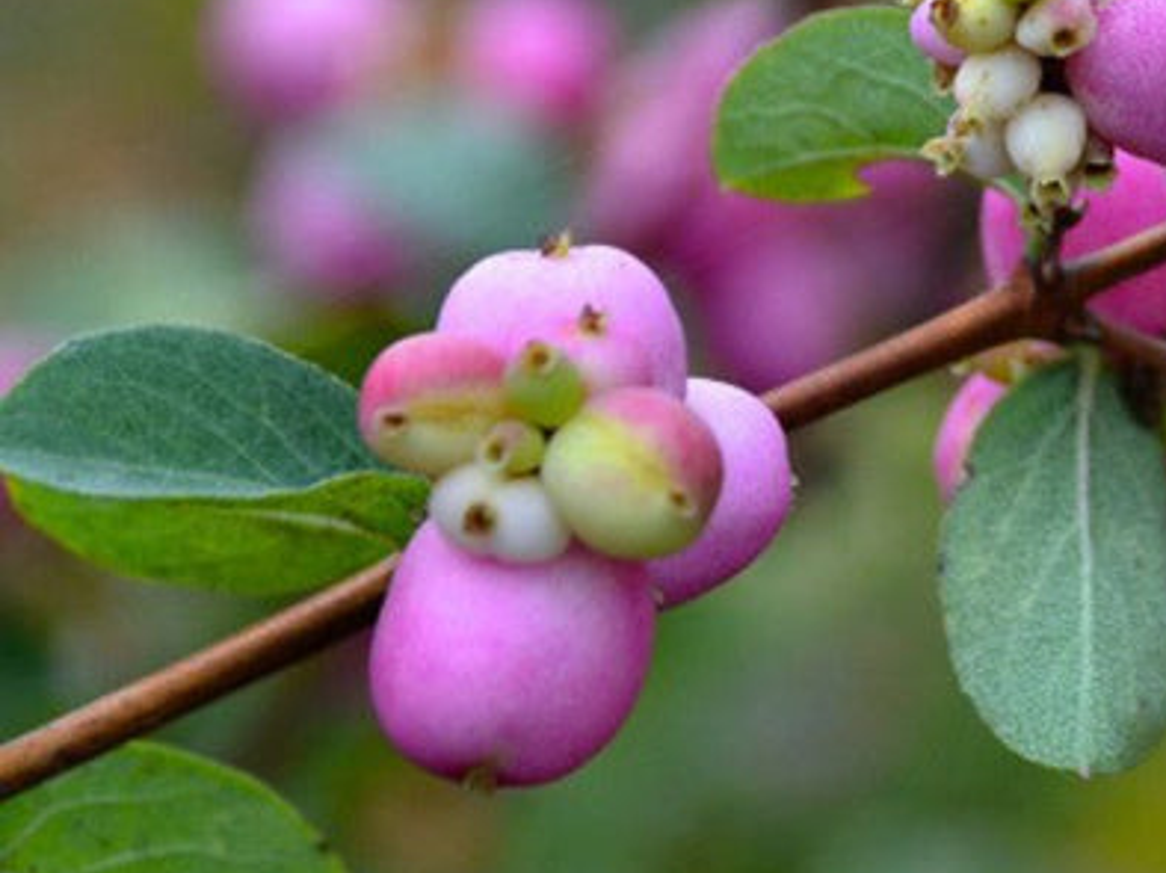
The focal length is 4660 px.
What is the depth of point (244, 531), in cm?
19.9
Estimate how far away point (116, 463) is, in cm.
19.7
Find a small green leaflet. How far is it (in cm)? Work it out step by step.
Location: (1069, 578)
Opposite edges: (1052, 368), (1087, 773)
Apparent size = √((1087 - 1052)² + (773 - 368)²) = 407 px
Actual size ≈ 1.7 cm
Depth = focal length · actual size / apparent size = 4660 · 1.7 / 407 = 19.5 cm
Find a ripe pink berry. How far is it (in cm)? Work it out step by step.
Location: (507, 661)
Opposite edges: (371, 676), (652, 643)
Apparent size = √((652 - 371)² + (676 - 643)²) = 283 px
Actual size ≈ 1.1 cm
Depth = focal length · actual size / apparent size = 4660 · 1.1 / 283 = 18.1 cm
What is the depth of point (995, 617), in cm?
19.7
